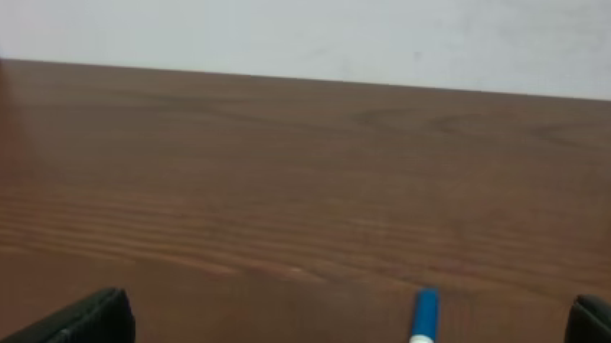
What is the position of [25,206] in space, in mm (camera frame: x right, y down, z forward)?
(-234, 29, 413)

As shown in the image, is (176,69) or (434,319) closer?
(434,319)

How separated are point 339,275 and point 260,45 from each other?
0.38 meters

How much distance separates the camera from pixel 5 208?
41.2cm

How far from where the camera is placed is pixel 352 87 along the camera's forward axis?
0.61 m

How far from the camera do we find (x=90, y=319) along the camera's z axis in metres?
0.09

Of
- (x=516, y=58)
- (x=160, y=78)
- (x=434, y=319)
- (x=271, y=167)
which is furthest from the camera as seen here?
(x=160, y=78)

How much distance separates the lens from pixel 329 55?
0.61 meters

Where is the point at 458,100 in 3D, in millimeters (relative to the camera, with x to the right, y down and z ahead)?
(194, -90, 572)

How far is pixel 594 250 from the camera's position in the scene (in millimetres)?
347

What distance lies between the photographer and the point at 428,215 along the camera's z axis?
0.39 metres

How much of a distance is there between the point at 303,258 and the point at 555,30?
420 mm

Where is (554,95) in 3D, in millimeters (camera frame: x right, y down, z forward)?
(321, -97, 572)

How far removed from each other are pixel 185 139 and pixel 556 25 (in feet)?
1.47

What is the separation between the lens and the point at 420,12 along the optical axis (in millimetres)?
553

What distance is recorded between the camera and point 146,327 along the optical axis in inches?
12.04

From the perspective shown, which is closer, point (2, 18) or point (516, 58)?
point (516, 58)

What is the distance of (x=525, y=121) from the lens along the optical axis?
0.52 m

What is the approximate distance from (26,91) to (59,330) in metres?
0.63

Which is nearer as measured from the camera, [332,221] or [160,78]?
[332,221]

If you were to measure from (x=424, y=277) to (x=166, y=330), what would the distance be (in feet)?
0.57

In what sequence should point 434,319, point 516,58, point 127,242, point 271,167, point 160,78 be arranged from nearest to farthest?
point 434,319 → point 127,242 → point 271,167 → point 516,58 → point 160,78

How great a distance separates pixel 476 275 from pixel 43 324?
0.30 metres
